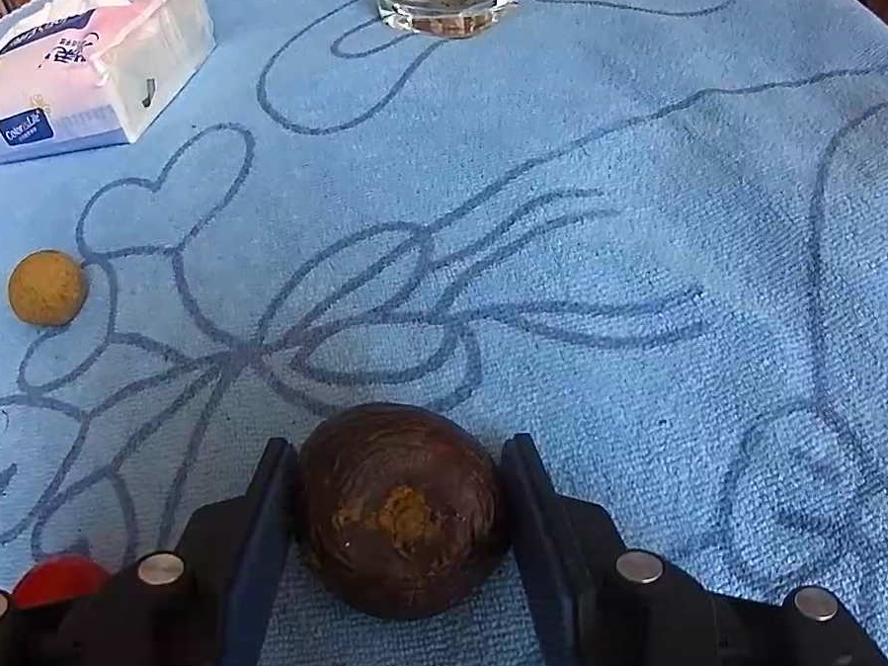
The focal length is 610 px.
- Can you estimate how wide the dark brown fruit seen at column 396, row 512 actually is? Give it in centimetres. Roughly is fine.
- 4 cm
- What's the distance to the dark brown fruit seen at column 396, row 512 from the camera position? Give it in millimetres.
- 100 mm
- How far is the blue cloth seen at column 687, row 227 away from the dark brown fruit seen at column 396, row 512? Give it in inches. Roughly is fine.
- 4 in
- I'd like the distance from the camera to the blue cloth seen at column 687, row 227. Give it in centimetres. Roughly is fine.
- 15 cm
